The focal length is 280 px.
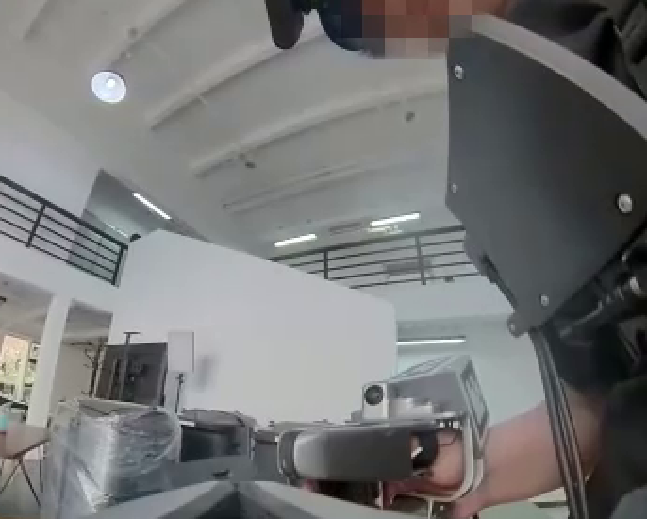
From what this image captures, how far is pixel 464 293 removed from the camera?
189.40 inches

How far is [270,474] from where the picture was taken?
5.205 ft

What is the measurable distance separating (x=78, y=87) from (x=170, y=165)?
302.8 cm

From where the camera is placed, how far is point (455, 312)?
15.471 feet

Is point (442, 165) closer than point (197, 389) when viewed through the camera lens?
No

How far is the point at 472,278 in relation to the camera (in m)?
4.906

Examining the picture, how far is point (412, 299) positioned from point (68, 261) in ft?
21.034

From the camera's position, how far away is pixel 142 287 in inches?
178.33

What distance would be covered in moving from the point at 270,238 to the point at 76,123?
6884 mm

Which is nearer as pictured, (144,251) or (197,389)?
(197,389)

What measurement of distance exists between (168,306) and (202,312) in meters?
0.790

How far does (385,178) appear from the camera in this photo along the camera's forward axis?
806.2 cm

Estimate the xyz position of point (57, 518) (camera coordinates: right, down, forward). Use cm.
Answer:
(-154.0, 152.9, 74.0)

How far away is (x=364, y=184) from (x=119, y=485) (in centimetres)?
831.1

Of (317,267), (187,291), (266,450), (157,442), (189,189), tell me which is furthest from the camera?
(189,189)

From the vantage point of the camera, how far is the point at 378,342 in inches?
116.98

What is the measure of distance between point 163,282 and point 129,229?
373.8 centimetres

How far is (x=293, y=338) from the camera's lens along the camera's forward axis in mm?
3232

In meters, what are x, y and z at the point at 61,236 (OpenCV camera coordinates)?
(-4.665, -0.715, 3.885)

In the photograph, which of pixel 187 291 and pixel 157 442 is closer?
pixel 157 442

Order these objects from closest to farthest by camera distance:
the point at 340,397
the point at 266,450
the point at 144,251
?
the point at 266,450
the point at 340,397
the point at 144,251

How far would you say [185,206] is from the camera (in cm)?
731.9

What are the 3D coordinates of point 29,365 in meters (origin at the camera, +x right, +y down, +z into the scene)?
(-9.042, 2.848, 5.341)
